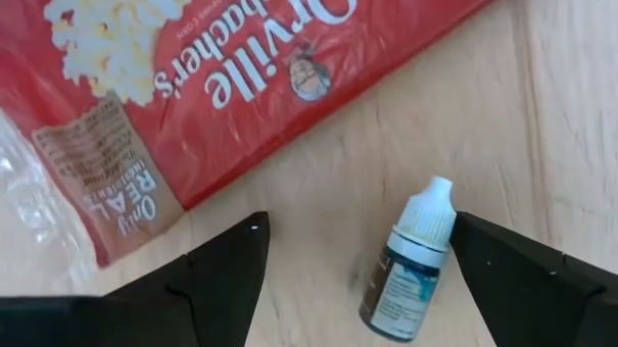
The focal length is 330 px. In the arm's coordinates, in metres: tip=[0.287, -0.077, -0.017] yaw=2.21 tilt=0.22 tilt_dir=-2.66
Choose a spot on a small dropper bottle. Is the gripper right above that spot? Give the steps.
Small dropper bottle: pixel (410, 270)
Going straight down, the gripper lands at: (359, 224)
Error right in the picture ≈ 0.011 m
Error up in the picture ≈ -0.008 m
Picture right, in the arm's axes = (cos(yaw), sin(yaw)) = (cos(2.21), sin(2.21)) = (-0.597, 0.803)
Picture up, in the arm's axes = (-sin(yaw), cos(yaw)) = (-0.803, -0.597)
Move = error right × picture right + error up × picture up = 0.011 × (-0.597, 0.803) + (-0.008) × (-0.803, -0.597) = (0.000, 0.014) m
Goal = tip + move = (0.287, -0.077) + (0.000, 0.014) = (0.287, -0.063) m
Length of the move = √(0.000² + 0.014²) = 0.014 m
Lined up (within 0.02 m)? 0.014 < 0.02, so yes
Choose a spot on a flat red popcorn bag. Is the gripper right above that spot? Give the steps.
Flat red popcorn bag: pixel (204, 71)
Going straight down, the gripper lands at: (359, 224)
Error right in the picture ≈ -0.041 m
Error up in the picture ≈ 0.045 m
Picture right, in the arm's axes = (cos(yaw), sin(yaw)) = (cos(2.21), sin(2.21)) = (-0.597, 0.803)
Picture up, in the arm's axes = (-sin(yaw), cos(yaw)) = (-0.803, -0.597)
Move = error right × picture right + error up × picture up = -0.041 × (-0.597, 0.803) + 0.045 × (-0.803, -0.597) = (-0.012, -0.060) m
Goal = tip + move = (0.287, -0.077) + (-0.012, -0.060) = (0.275, -0.137) m
Length of the move = √((-0.012)² + (-0.060)²) = 0.061 m
Lined up (within 0.02 m)? 0.061 ≥ 0.02, so no
